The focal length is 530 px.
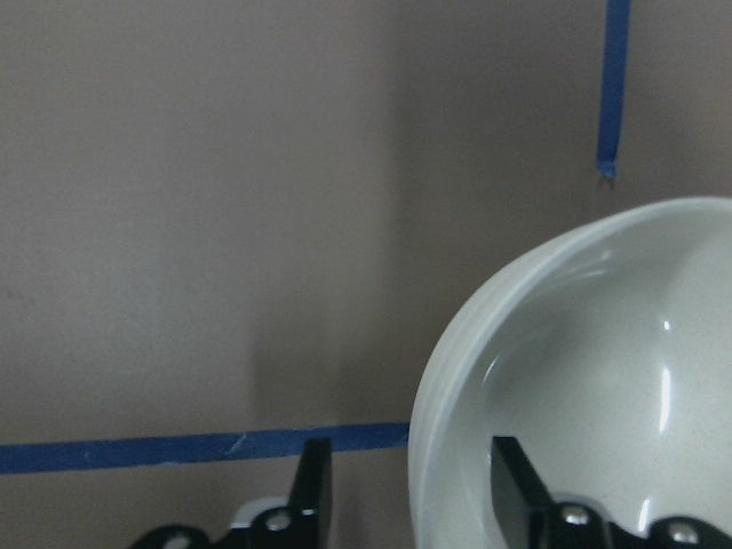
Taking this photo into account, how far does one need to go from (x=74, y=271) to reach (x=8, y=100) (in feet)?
0.183

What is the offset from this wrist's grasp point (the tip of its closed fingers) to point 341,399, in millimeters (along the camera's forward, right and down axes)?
(34, -23, -12)

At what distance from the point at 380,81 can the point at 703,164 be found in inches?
5.43

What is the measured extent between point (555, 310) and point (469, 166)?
0.216 ft

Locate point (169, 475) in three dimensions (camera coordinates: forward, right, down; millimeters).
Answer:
(184, -69, 69)

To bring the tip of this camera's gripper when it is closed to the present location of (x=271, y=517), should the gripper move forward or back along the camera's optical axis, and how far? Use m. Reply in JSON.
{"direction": "back", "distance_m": 0.050}

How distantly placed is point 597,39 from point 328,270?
0.134 m

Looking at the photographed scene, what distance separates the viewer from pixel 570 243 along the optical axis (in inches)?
5.24

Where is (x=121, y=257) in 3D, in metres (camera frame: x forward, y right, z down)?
(0.173, -0.081, -0.006)

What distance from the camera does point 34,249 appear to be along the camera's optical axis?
0.168 m

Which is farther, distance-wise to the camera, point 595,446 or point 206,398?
point 595,446

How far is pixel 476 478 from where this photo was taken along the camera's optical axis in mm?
200

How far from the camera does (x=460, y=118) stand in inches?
7.57

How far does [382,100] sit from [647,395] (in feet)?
0.499

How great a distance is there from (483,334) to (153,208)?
0.375 feet

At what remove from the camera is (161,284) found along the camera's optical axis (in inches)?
6.97

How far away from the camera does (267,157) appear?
7.07 inches

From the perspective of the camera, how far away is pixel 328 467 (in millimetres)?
146

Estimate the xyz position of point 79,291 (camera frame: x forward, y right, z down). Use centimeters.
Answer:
(17.2, -9.4, 0.5)

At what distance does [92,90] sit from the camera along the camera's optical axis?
16.7 centimetres

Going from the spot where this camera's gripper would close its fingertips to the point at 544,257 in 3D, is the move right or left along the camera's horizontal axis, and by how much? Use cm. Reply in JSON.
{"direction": "right", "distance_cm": 3.1}

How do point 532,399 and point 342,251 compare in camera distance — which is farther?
point 532,399

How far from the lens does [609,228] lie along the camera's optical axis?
14.0 cm

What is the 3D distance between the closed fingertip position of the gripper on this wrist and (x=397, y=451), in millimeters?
41
